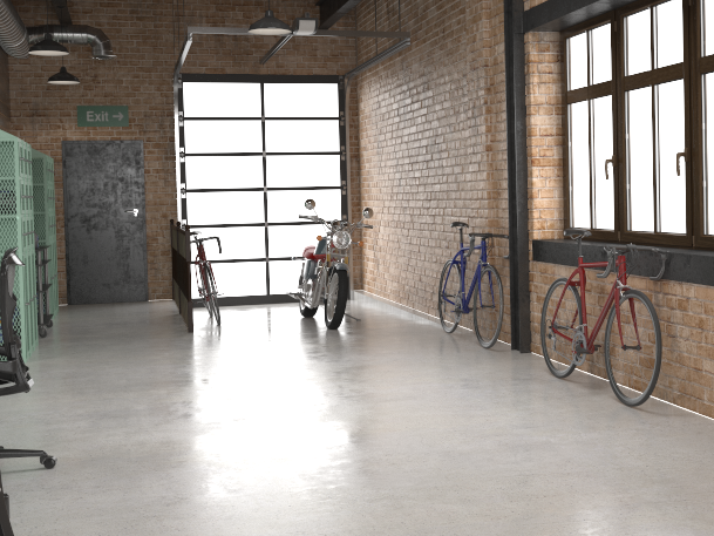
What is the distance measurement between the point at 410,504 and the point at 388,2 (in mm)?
9001

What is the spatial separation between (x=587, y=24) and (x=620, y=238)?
166cm

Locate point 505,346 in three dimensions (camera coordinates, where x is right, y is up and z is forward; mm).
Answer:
(1255, -662, 8705)

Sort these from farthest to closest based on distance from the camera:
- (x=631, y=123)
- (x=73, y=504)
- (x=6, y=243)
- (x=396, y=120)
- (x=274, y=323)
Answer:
(x=396, y=120) > (x=274, y=323) > (x=6, y=243) > (x=631, y=123) > (x=73, y=504)

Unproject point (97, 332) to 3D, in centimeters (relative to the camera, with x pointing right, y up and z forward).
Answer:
(-257, -64, 1067)

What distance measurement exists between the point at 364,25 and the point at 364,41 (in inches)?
8.4

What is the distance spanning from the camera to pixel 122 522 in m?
4.32

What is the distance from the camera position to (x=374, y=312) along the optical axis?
40.2 ft

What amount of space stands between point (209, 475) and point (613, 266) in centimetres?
259

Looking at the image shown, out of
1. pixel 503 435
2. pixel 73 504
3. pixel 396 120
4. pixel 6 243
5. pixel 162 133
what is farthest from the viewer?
pixel 162 133

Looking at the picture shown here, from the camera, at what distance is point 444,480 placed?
15.4ft

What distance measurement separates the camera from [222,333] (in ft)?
34.5

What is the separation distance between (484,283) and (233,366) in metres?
2.41

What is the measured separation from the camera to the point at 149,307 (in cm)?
1298

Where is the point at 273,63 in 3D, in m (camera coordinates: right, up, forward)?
(-1.12, 2.75, 14.06)

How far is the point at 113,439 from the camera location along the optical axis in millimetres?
5836

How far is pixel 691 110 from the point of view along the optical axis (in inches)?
245

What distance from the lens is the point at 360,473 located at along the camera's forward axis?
16.1 feet

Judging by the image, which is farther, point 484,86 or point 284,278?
point 284,278

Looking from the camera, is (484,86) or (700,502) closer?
(700,502)

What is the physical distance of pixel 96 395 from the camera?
7167 millimetres

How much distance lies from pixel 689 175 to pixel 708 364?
1.25 metres

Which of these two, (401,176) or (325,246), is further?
(401,176)
